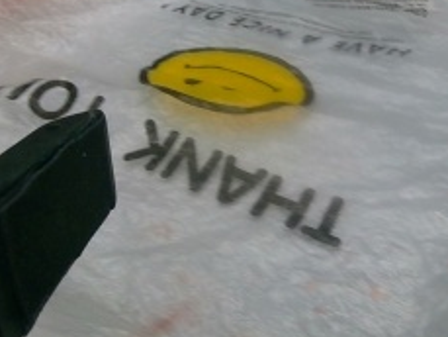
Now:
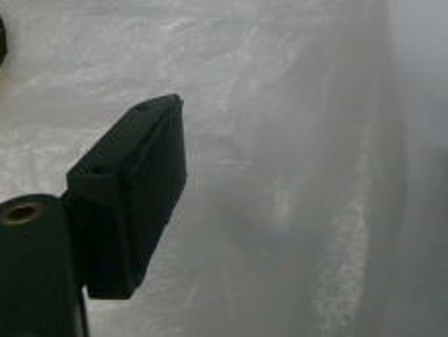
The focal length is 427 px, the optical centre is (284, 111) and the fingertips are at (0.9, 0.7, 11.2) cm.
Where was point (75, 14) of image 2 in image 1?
[350, 79]
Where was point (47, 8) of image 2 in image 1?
[331, 74]
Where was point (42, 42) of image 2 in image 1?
[334, 89]
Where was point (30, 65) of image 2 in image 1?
[331, 98]
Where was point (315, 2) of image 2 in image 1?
out of view
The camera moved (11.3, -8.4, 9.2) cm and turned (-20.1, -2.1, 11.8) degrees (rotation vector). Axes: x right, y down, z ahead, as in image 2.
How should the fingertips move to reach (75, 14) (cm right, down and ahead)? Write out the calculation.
Same point in image 1: (350, 79)
Lens distortion: small
Corrected for the turn = (350, 79) rotated by (20.1, 2.1, -11.8) degrees = (348, -99)
Shift in x = 348 - 75 = 273 px
Pixels from centre = 348 - 284 = 64 px
Depth = (focal length * move right - pixels from centre * move ahead) / shift = (427 * 11.3 - 64 * 9.2) / 273 = (4825.1 - 588.8) / 273 = 4236.3 / 273 = 15.5 cm
Right of the camera = (x - centre x) * depth / focal length = (75 - 284) * 15.5 / 427 = -7.6 cm
Down from the camera = (y - centre y) * depth / focal length = (14 - 111) * 15.5 / 427 = -3.5 cm
Offset = (right, down, depth) - fingertips = (-7.6, -3.5, 15.5) - (0.9, 0.7, 11.2) = (-8.5, -4.2, 4.3) cm
Is that point where the fingertips would close? no
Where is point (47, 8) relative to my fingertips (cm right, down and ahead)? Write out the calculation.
Same point in image 1: (331, 74)
Lens distortion: small
Corrected for the turn = (331, 74) rotated by (20.1, 2.1, -11.8) degrees = (327, -100)
Shift in x = 327 - 47 = 280 px
Pixels from centre = 327 - 284 = 43 px
Depth = (focal length * move right - pixels from centre * move ahead) / shift = (427 * 11.3 - 43 * 9.2) / 280 = (4825.1 - 395.6) / 280 = 4429.5 / 280 = 15.8 cm
Right of the camera = (x - centre x) * depth / focal length = (47 - 284) * 15.8 / 427 = -8.8 cm
Down from the camera = (y - centre y) * depth / focal length = (8 - 111) * 15.8 / 427 = -3.8 cm
Offset = (right, down, depth) - fingertips = (-8.8, -3.8, 15.8) - (0.9, 0.7, 11.2) = (-9.7, -4.5, 4.6) cm
Is that point where the fingertips would close? no
